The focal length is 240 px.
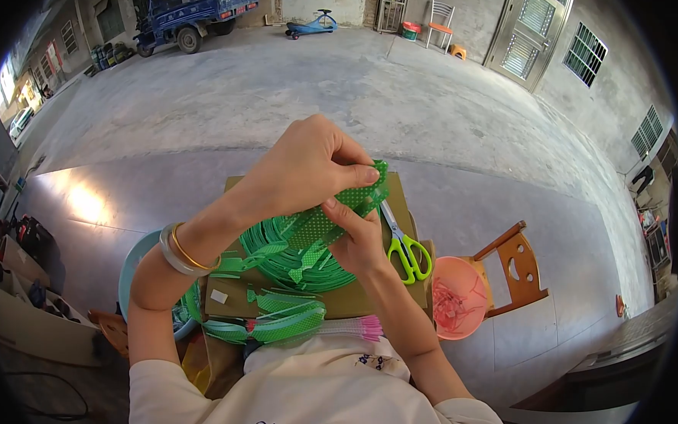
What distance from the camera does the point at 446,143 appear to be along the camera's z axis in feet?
4.963

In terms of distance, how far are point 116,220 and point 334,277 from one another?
1.489 metres

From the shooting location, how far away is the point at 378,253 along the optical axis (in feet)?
0.743

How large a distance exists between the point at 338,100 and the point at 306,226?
167.1cm

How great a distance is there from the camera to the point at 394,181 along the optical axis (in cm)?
57.5

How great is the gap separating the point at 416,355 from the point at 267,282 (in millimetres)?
299

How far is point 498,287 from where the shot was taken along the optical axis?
3.245 feet

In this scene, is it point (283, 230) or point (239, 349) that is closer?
point (283, 230)

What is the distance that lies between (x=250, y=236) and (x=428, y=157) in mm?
1286

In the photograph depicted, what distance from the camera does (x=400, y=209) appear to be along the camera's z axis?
0.538 m

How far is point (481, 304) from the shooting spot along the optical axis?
0.565 metres

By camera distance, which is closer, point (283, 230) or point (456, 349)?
point (283, 230)

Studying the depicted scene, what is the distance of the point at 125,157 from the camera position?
4.190ft

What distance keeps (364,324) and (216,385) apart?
286 millimetres

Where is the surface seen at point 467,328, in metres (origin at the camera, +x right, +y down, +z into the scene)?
(0.382, 0.336, 0.555)

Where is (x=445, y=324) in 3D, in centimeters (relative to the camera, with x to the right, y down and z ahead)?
(32.8, 33.8, 60.3)

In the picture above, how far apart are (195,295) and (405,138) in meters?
1.467

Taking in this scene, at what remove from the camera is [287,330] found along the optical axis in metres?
0.347

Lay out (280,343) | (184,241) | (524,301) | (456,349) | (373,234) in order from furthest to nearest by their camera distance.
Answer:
(456,349) → (524,301) → (280,343) → (373,234) → (184,241)

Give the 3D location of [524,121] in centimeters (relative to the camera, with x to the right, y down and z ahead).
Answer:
(218.5, -108.0, 195.4)

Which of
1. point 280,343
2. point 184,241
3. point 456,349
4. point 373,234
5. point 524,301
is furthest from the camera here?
point 456,349

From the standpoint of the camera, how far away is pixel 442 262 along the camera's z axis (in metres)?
0.691

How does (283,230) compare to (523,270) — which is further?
(523,270)
